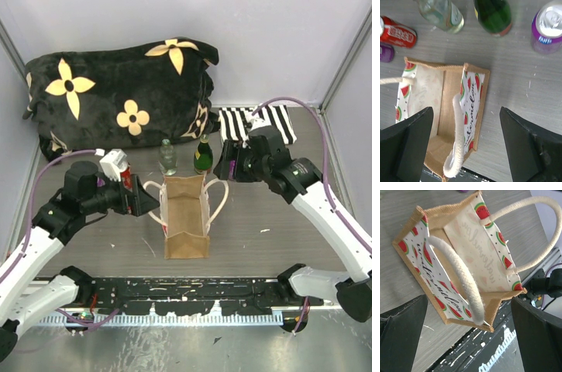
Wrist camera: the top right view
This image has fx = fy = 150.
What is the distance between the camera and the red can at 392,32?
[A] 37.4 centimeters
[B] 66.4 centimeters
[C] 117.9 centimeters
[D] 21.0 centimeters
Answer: [A] 37.4 centimeters
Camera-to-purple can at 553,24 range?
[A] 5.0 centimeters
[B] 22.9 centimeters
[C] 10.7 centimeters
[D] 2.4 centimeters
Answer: [B] 22.9 centimeters
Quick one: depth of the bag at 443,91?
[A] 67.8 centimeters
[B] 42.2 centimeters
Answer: [B] 42.2 centimeters
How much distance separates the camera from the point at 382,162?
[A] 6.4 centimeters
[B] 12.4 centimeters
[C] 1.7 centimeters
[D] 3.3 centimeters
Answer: [A] 6.4 centimeters
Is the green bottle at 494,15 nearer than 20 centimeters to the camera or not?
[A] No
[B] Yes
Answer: [A] No
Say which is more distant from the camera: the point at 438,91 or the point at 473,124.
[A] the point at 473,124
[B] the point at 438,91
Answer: [B] the point at 438,91
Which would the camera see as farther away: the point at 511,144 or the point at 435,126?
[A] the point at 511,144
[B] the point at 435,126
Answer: [B] the point at 435,126
